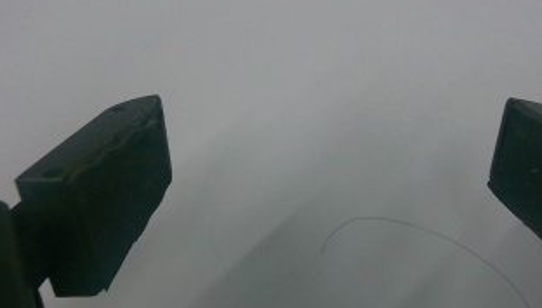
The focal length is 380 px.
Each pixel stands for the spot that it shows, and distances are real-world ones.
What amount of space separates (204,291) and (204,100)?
0.250ft

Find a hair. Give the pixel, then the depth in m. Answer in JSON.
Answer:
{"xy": [431, 232], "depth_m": 0.116}

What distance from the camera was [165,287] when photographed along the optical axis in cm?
12.4

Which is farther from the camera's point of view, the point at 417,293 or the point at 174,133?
the point at 174,133

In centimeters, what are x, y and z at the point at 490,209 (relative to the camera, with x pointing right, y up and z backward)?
(7.0, -1.8, -11.5)

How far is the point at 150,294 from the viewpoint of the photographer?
124 mm

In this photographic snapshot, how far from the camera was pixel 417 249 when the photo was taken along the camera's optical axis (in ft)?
0.38

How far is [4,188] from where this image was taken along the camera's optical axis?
0.16 metres

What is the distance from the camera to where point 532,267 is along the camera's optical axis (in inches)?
4.14

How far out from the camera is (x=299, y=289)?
116 mm

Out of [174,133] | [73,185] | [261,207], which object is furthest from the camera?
[174,133]

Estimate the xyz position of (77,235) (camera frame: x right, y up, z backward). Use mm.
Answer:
(-33, -14, -68)

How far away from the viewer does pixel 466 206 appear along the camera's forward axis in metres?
0.12

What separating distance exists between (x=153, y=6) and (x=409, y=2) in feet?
0.43

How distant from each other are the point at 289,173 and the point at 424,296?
0.06 metres

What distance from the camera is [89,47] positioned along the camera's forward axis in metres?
0.19

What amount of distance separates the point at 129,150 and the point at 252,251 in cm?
5.9

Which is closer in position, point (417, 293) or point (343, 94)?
point (417, 293)
